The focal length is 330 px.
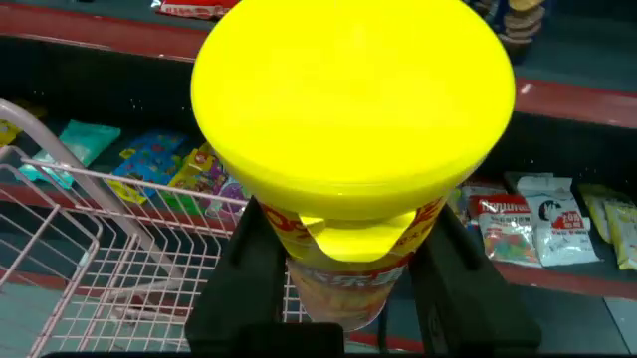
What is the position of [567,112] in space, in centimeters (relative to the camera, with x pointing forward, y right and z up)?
(40.2, 31.4, 9.3)

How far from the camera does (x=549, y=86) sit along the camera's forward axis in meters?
0.392

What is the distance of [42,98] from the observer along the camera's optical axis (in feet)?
2.892

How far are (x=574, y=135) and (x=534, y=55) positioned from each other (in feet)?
1.592

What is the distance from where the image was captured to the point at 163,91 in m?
0.828

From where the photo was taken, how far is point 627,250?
731mm

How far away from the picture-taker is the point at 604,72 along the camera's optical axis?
42.6 centimetres

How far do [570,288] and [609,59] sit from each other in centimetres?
48.6

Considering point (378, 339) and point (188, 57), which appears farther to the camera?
point (378, 339)

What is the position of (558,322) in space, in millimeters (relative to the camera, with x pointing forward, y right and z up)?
(1051, 788, -442)

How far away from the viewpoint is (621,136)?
30.62 inches

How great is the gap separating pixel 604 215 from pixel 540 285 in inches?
11.65

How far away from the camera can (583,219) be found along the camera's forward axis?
766 millimetres

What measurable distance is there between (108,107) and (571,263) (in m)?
1.210

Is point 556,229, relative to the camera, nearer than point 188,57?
No

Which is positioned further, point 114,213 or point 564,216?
point 564,216

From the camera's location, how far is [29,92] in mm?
871
